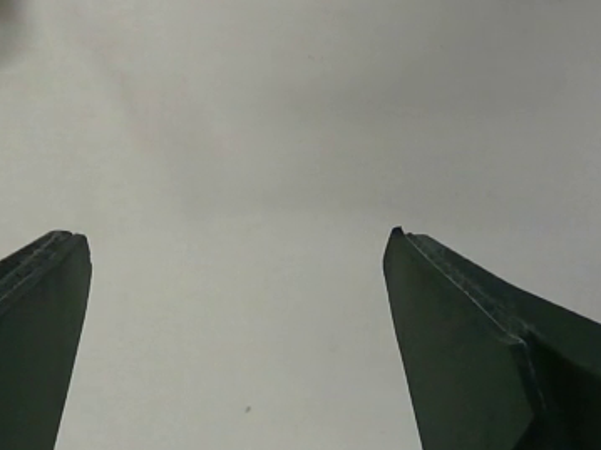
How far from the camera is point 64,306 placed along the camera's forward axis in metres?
0.130

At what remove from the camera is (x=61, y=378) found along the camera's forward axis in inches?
5.11

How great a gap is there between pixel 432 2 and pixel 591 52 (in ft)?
0.215

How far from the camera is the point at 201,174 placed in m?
0.287

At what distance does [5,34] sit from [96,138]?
0.188ft

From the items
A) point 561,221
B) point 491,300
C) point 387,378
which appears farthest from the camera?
point 387,378

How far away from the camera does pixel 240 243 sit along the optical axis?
0.992 ft

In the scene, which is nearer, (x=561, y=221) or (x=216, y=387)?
(x=561, y=221)

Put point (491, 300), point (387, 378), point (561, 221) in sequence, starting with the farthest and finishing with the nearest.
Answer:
point (387, 378)
point (561, 221)
point (491, 300)

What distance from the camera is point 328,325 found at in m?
0.322

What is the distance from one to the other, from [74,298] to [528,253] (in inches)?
8.63

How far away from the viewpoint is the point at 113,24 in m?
0.257

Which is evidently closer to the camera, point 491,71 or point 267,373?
point 491,71

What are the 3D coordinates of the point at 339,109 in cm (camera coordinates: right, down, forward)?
(1.6, -4.8, 27.3)

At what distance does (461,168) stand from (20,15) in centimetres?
19.5

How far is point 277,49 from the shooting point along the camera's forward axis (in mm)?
261

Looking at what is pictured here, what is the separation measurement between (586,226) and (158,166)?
7.37 inches

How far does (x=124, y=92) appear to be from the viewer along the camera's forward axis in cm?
27.0

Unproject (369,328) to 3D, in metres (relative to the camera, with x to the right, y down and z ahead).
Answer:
(0.032, 0.048, 0.322)

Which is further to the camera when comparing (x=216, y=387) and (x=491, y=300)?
(x=216, y=387)

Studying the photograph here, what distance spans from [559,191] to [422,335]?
0.612 ft

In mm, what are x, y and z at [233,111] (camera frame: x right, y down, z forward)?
(-28, -48, 274)

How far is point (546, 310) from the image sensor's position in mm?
99
